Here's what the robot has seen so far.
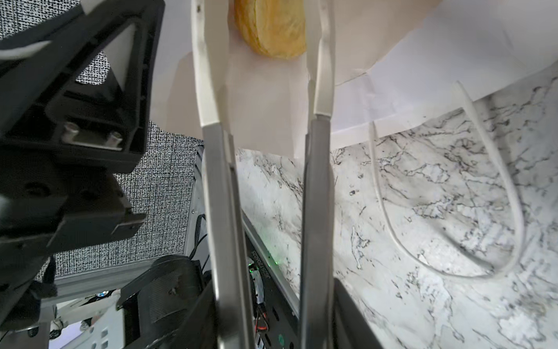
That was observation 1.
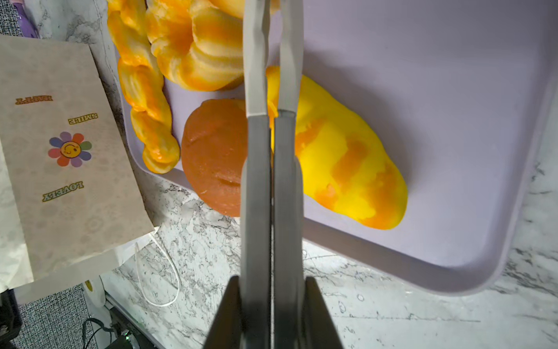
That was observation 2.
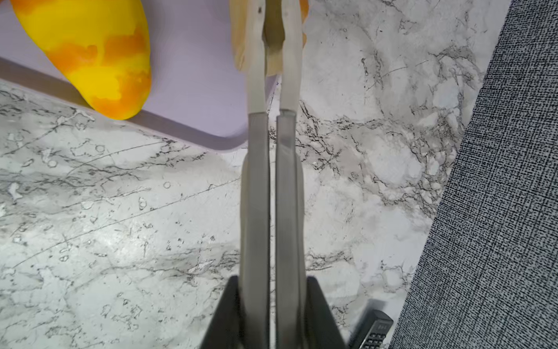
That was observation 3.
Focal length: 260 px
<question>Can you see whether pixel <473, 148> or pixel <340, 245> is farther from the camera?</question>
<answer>pixel <473, 148></answer>
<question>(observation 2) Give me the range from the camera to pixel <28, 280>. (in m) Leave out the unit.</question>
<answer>0.259</answer>
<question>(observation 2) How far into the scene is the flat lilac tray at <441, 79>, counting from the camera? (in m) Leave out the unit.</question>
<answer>0.139</answer>
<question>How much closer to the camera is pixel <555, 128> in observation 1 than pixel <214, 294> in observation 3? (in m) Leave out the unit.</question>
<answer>0.149</answer>
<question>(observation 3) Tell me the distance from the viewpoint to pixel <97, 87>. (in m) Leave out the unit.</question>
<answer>0.146</answer>
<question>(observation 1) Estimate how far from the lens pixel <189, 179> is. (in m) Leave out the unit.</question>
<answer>0.604</answer>
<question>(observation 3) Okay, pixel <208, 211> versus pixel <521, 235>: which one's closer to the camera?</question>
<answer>pixel <208, 211></answer>
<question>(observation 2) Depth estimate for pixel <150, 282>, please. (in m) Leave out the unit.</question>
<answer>0.458</answer>
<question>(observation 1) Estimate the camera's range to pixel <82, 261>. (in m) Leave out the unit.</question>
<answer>0.577</answer>
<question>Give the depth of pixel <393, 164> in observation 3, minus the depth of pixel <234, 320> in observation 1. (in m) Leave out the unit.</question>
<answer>0.264</answer>
